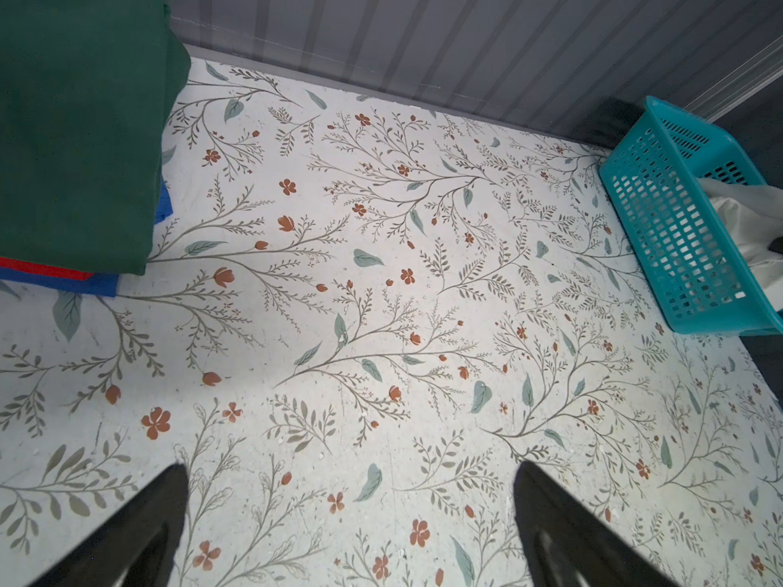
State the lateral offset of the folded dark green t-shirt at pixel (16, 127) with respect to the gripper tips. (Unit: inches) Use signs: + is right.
-7.5
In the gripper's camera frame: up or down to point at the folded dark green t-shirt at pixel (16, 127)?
up
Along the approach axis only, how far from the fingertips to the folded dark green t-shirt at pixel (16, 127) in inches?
6.0
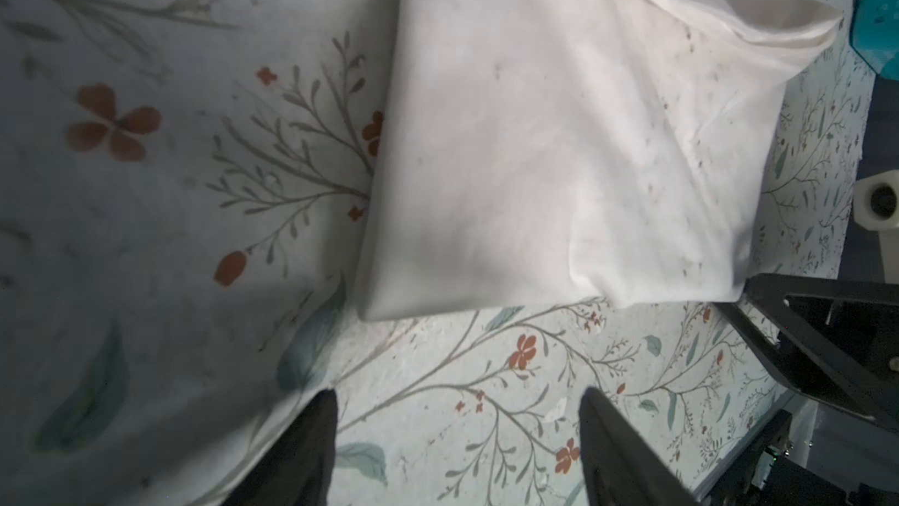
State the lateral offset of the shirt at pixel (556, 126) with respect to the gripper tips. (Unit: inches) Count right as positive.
1.3
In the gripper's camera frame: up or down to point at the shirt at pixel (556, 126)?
up
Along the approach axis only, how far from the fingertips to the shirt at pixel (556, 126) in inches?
2.0
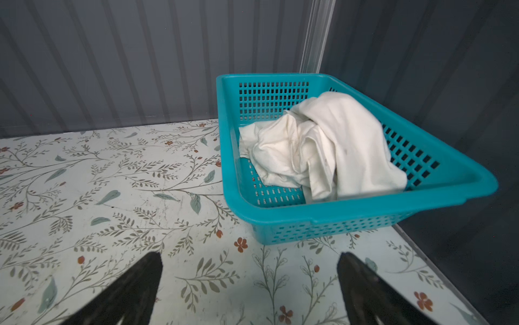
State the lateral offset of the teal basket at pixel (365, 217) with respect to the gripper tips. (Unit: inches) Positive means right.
3.6
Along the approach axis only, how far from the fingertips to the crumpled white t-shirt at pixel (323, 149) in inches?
5.9
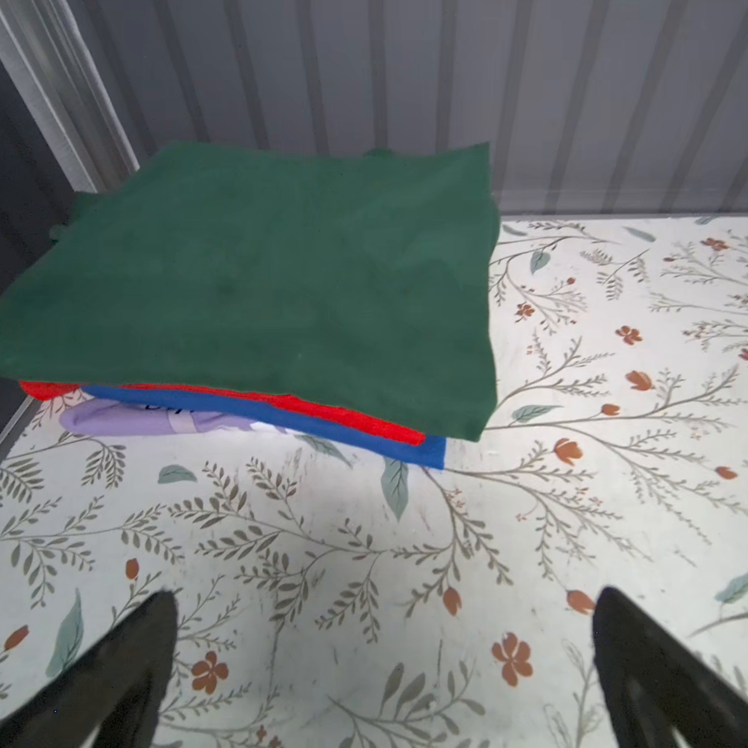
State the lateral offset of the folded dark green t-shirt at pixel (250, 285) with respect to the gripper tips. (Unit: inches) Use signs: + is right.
-2.9
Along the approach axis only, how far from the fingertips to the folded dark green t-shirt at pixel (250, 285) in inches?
7.1
